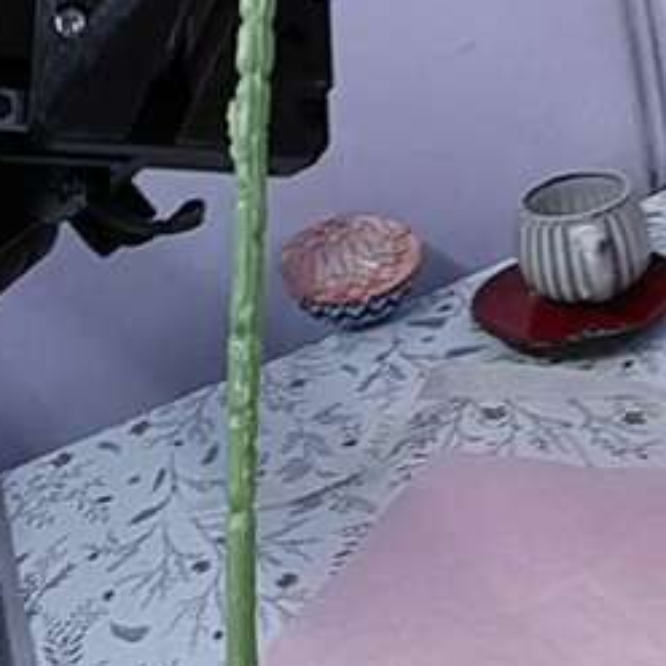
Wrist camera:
Input: Tell me how wide the mug @ 584,248 is. Round it.
Output: 0.09 m
Input: Which is closer: the small patterned bowl @ 353,267, the mug @ 584,248?
Output: the mug
